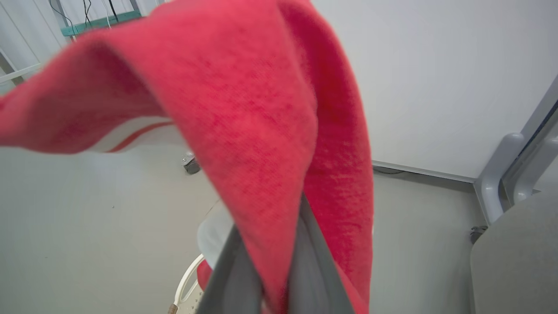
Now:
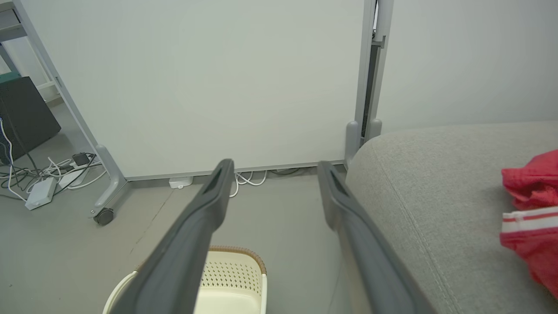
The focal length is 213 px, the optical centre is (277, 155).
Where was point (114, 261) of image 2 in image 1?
[194, 214]
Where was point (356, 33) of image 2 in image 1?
out of view
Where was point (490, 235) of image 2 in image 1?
out of view
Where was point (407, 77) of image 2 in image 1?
out of view
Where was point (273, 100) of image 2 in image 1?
[408, 81]
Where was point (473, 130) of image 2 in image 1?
out of view
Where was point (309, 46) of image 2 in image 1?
[497, 9]
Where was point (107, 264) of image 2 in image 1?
[187, 216]
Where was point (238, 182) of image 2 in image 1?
hidden
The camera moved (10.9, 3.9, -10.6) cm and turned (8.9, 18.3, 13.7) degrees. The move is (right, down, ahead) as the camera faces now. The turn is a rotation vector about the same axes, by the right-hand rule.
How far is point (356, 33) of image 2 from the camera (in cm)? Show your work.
Same point in image 1: out of view, so can't triangulate
Estimated depth ≈ 58.5 cm
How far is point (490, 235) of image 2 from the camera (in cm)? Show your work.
Same point in image 1: out of view, so can't triangulate
Estimated depth ≈ 21.6 cm
